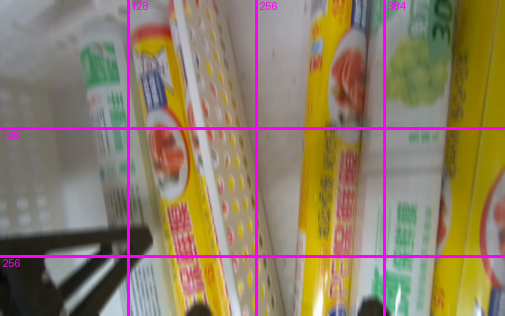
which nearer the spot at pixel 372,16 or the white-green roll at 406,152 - The white-green roll at 406,152.
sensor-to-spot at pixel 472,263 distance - 0.12 m.
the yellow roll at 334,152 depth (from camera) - 0.15 m.
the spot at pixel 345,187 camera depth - 0.15 m.
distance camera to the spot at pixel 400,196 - 0.13 m.
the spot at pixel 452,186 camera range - 0.13 m.
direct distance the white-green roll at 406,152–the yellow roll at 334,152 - 0.04 m.
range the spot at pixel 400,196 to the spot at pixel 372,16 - 0.11 m.
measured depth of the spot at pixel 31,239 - 0.14 m.
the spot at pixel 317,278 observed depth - 0.15 m.
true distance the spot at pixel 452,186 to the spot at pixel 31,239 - 0.23 m.
